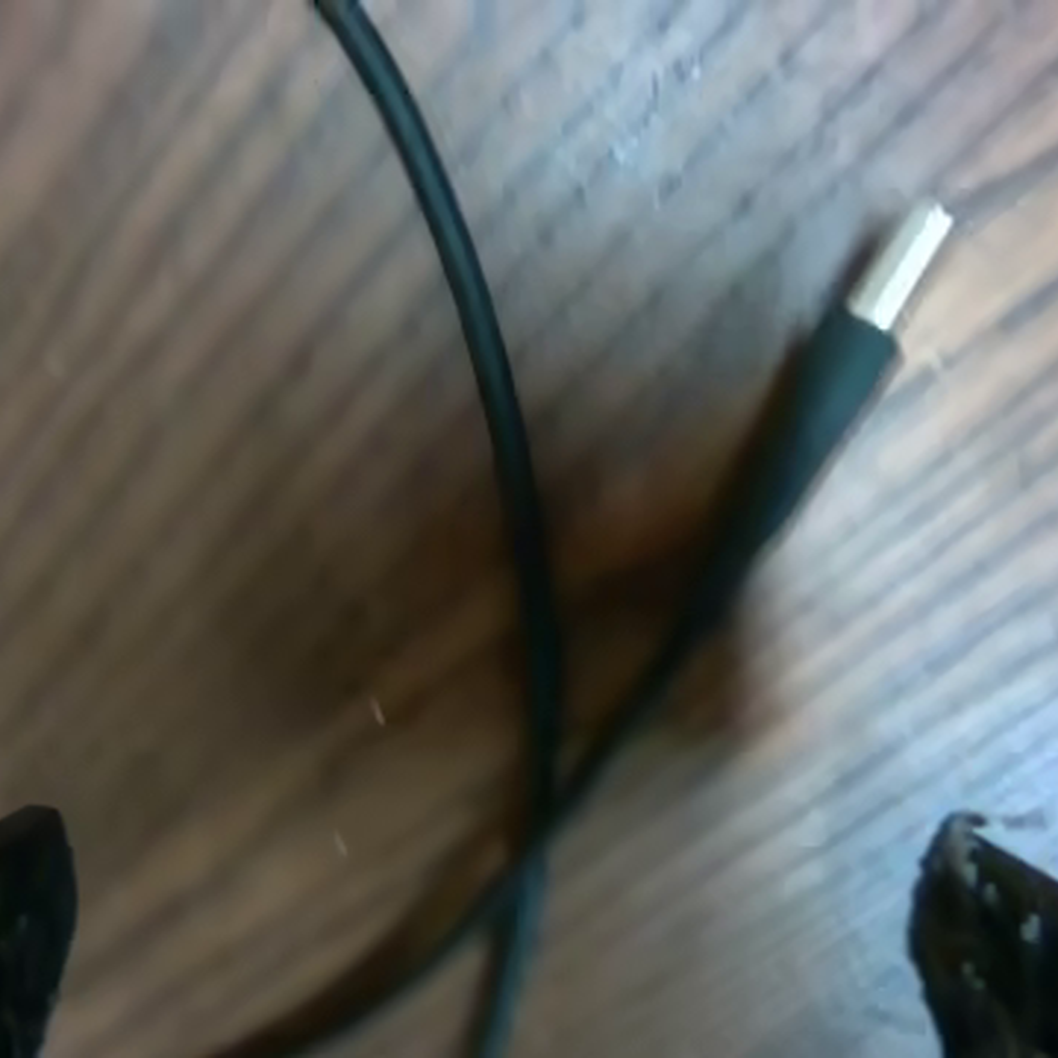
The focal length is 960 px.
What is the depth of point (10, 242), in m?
0.12
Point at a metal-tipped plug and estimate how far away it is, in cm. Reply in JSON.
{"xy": [900, 268], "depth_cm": 10.7}
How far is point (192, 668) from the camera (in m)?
0.12
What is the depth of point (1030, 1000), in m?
0.08
